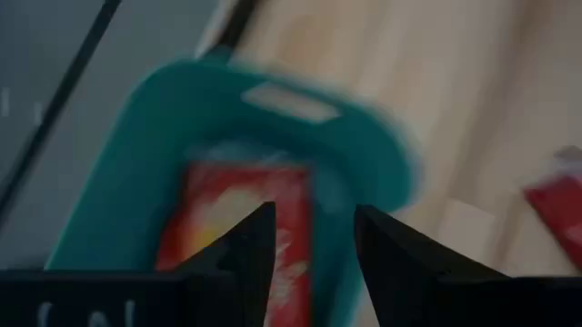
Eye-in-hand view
If you swept your gaze across the photo from one side edge to the other, which edge, left or right, should you start from to reach the basket @ (x=136, y=173) as late as possible?
=> right
Would the basket @ (x=136, y=173) be right of centre in a horizontally flipped copy of this image?
=> yes
